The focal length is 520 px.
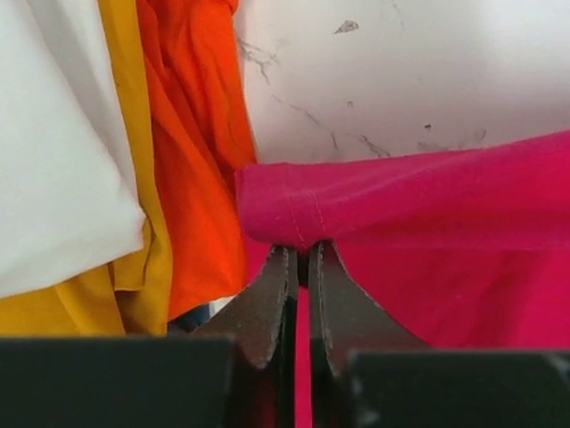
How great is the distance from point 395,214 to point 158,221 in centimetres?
9.3

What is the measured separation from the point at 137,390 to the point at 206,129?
21.0cm

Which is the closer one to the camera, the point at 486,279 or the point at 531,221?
the point at 531,221

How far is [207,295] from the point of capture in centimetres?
23.7

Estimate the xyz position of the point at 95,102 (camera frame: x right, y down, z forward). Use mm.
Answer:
(-64, -38, 175)

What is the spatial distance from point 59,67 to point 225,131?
8.4 centimetres

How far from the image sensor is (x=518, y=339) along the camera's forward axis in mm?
239

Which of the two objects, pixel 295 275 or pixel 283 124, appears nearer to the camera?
pixel 295 275

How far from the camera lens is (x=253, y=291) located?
0.102 meters

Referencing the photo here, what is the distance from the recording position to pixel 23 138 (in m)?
0.161

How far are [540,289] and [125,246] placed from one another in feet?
0.606

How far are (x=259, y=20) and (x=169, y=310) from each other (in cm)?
14.2

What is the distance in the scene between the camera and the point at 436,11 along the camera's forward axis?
24.0 cm

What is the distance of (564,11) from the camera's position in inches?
9.22

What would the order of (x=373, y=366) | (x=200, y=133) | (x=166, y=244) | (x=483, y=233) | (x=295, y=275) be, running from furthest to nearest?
(x=200, y=133) > (x=166, y=244) > (x=483, y=233) > (x=295, y=275) > (x=373, y=366)

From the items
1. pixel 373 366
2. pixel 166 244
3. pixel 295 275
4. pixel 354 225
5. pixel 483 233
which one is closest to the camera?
pixel 373 366

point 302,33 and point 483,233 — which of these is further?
point 302,33

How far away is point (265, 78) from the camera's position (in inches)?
9.83

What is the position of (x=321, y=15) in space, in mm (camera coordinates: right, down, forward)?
(18, -97, 245)

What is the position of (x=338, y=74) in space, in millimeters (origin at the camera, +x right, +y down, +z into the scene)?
(26, -68, 246)

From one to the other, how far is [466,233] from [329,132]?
0.095 meters

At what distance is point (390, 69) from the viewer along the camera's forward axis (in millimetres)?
244

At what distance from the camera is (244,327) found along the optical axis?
3.34 inches
